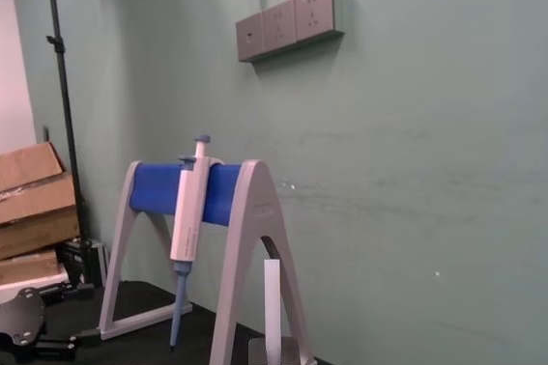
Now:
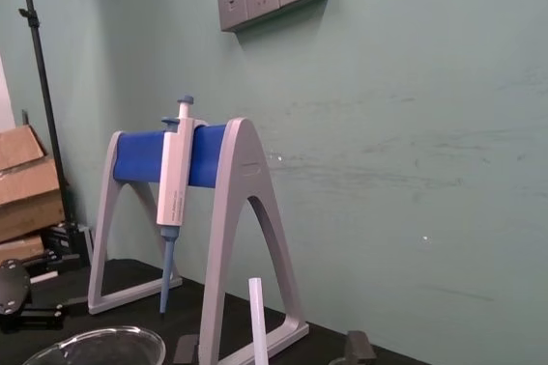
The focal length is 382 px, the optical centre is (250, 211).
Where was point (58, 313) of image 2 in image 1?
[71, 345]
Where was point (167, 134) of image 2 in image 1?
[184, 172]
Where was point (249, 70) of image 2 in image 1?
[265, 99]
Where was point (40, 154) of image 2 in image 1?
[58, 171]
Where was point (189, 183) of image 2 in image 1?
[203, 219]
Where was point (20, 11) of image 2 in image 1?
[48, 38]
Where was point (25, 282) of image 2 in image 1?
[41, 312]
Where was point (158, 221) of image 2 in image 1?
[172, 256]
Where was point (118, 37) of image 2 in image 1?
[138, 61]
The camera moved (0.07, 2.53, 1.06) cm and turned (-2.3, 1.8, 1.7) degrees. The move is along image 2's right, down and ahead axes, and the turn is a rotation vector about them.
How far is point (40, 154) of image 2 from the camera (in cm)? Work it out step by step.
In image 1: (58, 171)
Lens distortion: small
With the camera's turn undone = (58, 171) rotated by (2.3, -1.8, -1.7) degrees = (40, 161)
Parallax in y = 161 - 154 = 7 px, too small to triangulate
Depth by eye ≈ 167.7 cm
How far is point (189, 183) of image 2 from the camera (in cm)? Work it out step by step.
In image 1: (203, 219)
Lens distortion: small
With the camera's turn undone = (203, 219) rotated by (2.3, -1.8, -1.7) degrees = (191, 205)
Parallax in y = 205 - 183 = 22 px
Pixels from centre = 205 - 211 = -6 px
Depth = (focal length · move down - pixels from centre · move ahead) / parallax = (382 · 2.53 - (-6) · 1.06) / 22 = (966.46 - (-6.36)) / 22 = 972.82 / 22 = 44.2 cm
